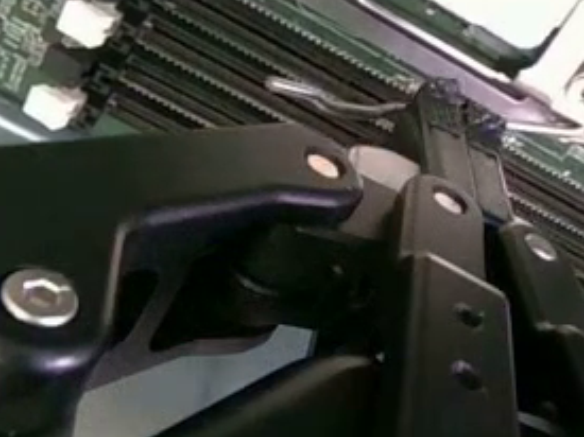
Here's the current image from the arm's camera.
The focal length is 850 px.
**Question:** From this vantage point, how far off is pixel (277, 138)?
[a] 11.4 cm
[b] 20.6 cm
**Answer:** [a] 11.4 cm

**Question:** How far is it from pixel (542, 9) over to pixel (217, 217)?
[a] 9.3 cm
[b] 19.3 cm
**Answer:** [a] 9.3 cm

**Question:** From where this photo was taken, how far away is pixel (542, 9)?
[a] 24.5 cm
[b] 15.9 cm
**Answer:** [b] 15.9 cm

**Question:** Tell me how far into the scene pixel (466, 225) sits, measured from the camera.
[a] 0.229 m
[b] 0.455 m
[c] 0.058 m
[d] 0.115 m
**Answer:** [d] 0.115 m

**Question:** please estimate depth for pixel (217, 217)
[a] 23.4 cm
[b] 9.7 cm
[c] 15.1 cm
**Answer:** [b] 9.7 cm

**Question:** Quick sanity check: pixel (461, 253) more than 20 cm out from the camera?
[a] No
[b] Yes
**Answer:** [a] No

